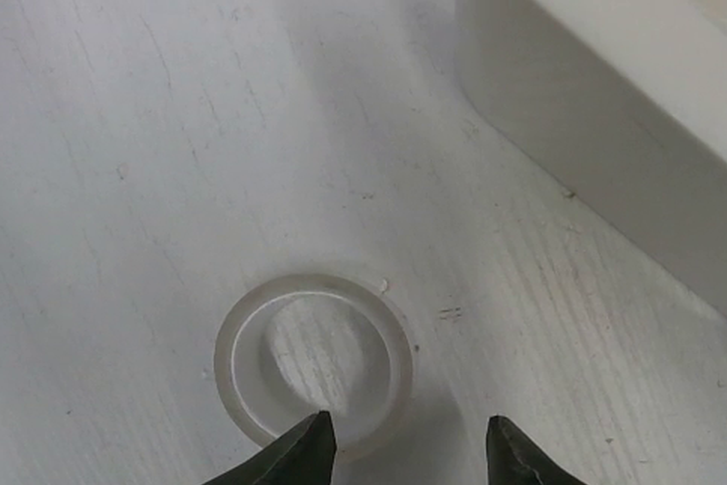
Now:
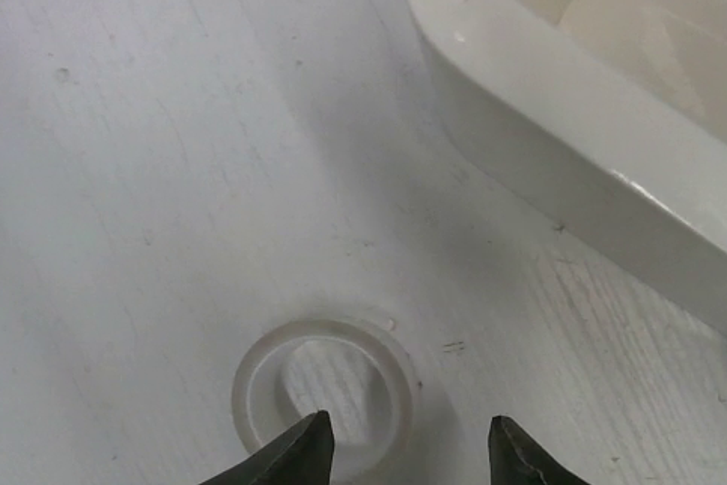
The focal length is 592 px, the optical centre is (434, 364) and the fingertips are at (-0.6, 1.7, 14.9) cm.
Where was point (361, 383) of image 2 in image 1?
[350, 344]
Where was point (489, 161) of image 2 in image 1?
[505, 116]
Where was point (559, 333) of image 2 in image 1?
[561, 306]
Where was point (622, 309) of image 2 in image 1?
[627, 285]
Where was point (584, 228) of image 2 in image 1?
[597, 193]
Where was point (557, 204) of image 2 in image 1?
[572, 161]
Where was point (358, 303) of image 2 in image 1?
[352, 259]
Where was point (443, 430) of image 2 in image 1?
[436, 400]
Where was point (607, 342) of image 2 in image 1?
[610, 319]
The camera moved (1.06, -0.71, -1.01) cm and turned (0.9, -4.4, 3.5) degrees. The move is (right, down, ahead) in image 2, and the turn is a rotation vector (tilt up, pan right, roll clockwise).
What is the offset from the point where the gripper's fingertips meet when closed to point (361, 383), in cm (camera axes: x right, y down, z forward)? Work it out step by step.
Match in image 1: (350, 344)
Lens distortion: small
Without the rotation = (350, 344) rotated by (-0.9, 4.4, -3.5) degrees = (395, 357)
Shift in x = 395 - 361 = 34 px
Pixels from centre = 395 - 434 = -39 px
Depth = (focal length * move right - pixels from centre * move ahead) / shift = (592 * 1.06 - (-39) * (-1.01)) / 34 = (627.52 - 39.39) / 34 = 588.13 / 34 = 17.3 cm
Right of the camera = (x - centre x) * depth / focal length = (361 - 434) * 17.3 / 592 = -2.1 cm
Down from the camera = (y - centre y) * depth / focal length = (383 - 364) * 17.3 / 592 = 0.6 cm
From the fingertips = (right, down, depth) - fingertips = (-2.1, 0.6, 17.3) - (-0.6, 1.7, 14.9) = (-1.5, -1.1, 2.4) cm
Would the fingertips close on that exact spot? no
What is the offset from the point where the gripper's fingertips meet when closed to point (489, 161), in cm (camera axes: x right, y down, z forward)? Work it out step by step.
Match in image 1: (505, 116)
Lens distortion: small
Without the rotation = (505, 116) rotated by (-0.9, 4.4, -3.5) degrees = (536, 119)
Shift in x = 536 - 489 = 47 px
Pixels from centre = 536 - 434 = 102 px
Depth = (focal length * move right - pixels from centre * move ahead) / shift = (592 * 1.06 - 102 * (-1.01)) / 47 = (627.52 - (-103.02)) / 47 = 730.54 / 47 = 15.5 cm
Right of the camera = (x - centre x) * depth / focal length = (489 - 434) * 15.5 / 592 = 1.4 cm
Down from the camera = (y - centre y) * depth / focal length = (161 - 364) * 15.5 / 592 = -5.3 cm
From the fingertips = (right, down, depth) - fingertips = (1.4, -5.3, 15.5) - (-0.6, 1.7, 14.9) = (2.0, -7.0, 0.6) cm
Would the fingertips close on that exact spot? no
